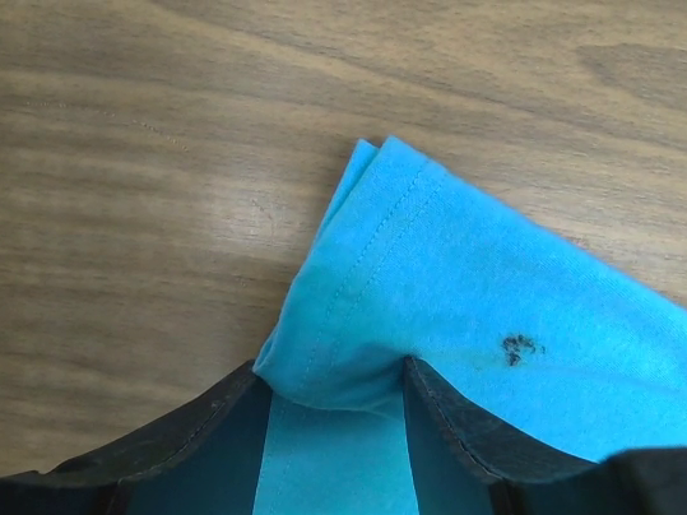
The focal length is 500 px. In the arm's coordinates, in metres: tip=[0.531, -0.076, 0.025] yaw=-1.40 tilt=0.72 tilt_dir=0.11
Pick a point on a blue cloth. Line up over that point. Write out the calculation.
Blue cloth: at (423, 268)
Going straight down, the gripper lands at: (335, 367)
Error right in the image ≈ 0.026 m
Error up in the image ≈ 0.029 m
Image right, in the arm's axes = (cos(yaw), sin(yaw)) = (cos(-1.40), sin(-1.40)) = (0.170, -0.985)
Image up, in the arm's axes = (-sin(yaw), cos(yaw)) = (0.985, 0.170)
Move = error right × image right + error up × image up = 0.026 × (0.170, -0.985) + 0.029 × (0.985, 0.170) = (0.033, -0.021) m
Target = tip + move = (0.531, -0.076) + (0.033, -0.021) = (0.564, -0.097) m
Length of the move = √(0.033² + (-0.021)²) = 0.039 m
Lined up before the move (within 0.02 m)? 0.039 ≥ 0.02, so no
